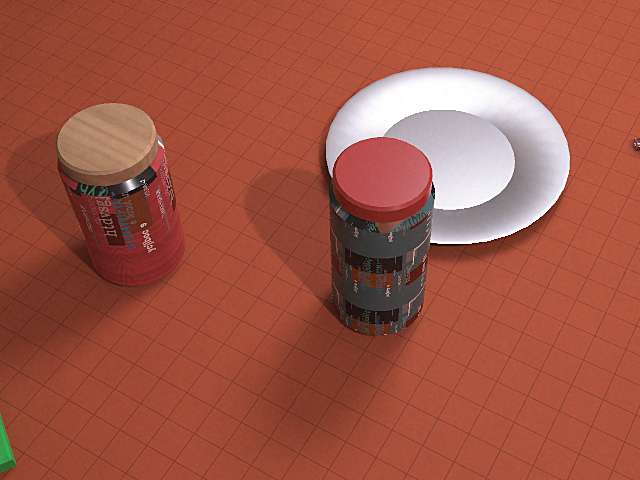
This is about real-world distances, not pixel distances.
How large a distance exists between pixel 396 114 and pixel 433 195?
0.774ft

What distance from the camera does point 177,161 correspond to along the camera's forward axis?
0.800 m

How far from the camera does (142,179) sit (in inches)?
24.92

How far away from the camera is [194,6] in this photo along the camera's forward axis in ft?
3.057

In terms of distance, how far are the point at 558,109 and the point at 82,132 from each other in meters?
0.426

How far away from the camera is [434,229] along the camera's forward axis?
729 mm

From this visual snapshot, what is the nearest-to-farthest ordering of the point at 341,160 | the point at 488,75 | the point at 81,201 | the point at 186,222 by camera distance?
the point at 341,160, the point at 81,201, the point at 186,222, the point at 488,75

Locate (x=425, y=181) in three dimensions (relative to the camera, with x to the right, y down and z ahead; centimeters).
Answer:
(6.7, -3.7, 58.0)

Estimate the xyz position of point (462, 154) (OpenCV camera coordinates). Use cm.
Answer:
(12.3, -7.4, 79.0)

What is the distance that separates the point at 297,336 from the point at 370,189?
15.8 cm

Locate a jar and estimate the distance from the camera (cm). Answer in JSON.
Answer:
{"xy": [380, 234], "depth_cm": 58.3}

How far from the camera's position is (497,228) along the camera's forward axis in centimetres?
72.7

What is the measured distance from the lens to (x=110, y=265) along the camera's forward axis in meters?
0.694

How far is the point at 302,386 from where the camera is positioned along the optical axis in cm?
66.0

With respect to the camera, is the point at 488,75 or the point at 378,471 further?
the point at 488,75

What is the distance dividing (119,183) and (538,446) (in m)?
0.338

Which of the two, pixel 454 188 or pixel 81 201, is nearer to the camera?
pixel 81 201

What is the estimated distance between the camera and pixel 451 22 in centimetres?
90.5
